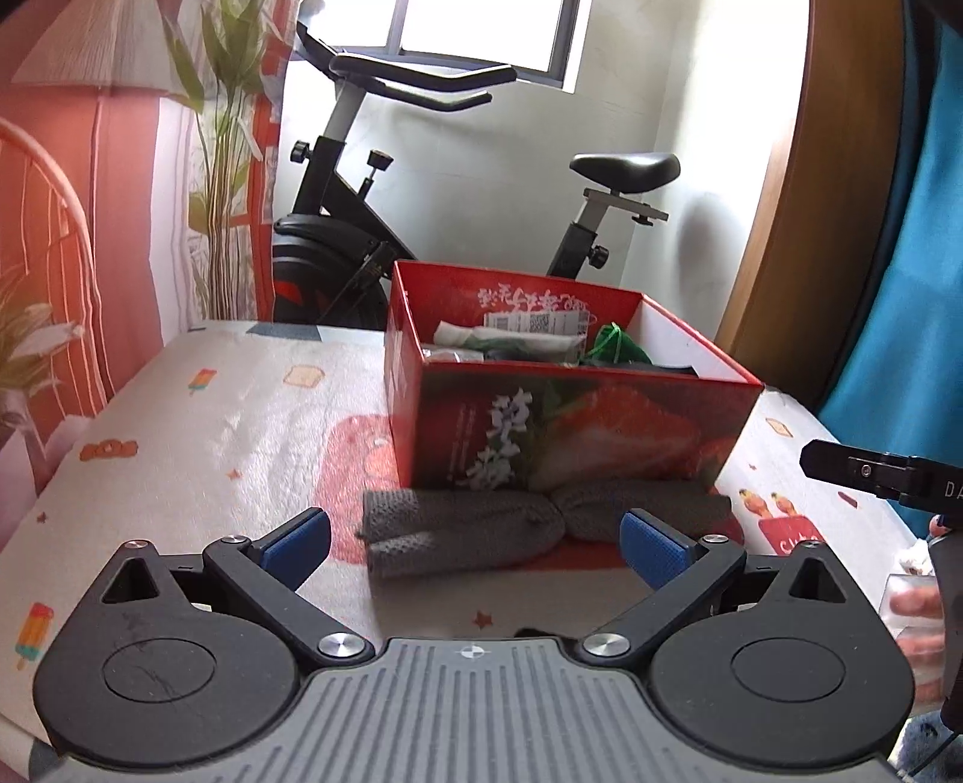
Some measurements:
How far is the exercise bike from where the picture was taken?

about 90.8 centimeters

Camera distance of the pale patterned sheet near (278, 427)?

about 39.0 centimeters

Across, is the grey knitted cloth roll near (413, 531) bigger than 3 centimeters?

yep

